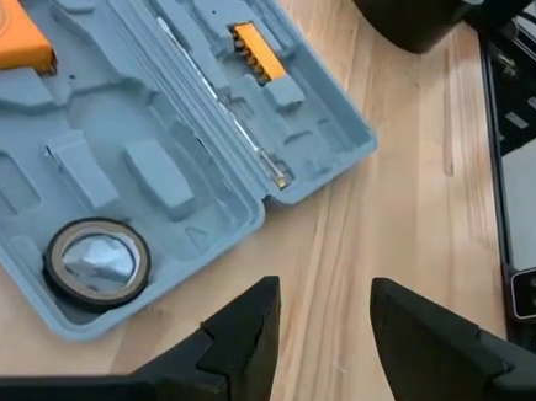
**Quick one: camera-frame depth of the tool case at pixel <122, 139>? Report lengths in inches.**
Around 8.7 in.

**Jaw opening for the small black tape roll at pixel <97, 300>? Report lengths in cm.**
Around 4.5 cm.

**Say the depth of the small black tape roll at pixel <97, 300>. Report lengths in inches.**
Around 6.9 in.

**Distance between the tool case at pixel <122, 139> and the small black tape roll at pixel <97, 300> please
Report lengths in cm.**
Around 9.3 cm.

